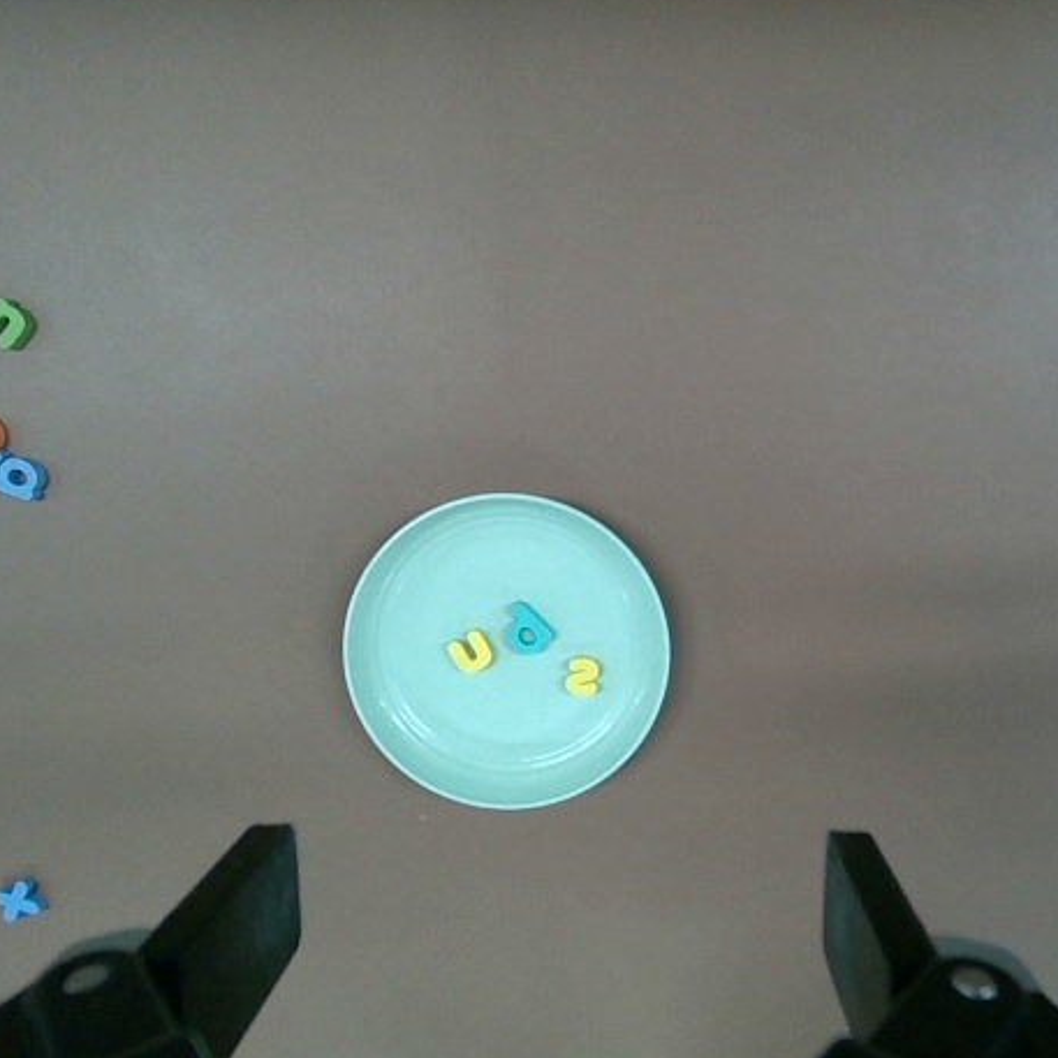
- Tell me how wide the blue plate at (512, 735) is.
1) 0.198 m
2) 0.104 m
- 1
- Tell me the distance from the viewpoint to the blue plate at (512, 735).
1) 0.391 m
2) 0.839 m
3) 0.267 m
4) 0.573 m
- 4
